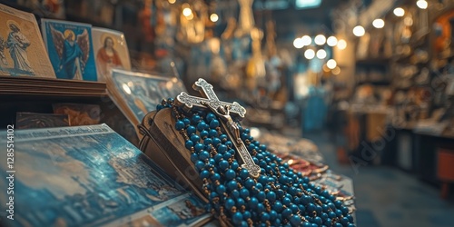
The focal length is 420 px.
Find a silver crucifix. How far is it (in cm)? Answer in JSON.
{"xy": [224, 118], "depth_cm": 19.7}
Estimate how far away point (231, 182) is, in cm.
16.9
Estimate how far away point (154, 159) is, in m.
0.188
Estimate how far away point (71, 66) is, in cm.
22.8
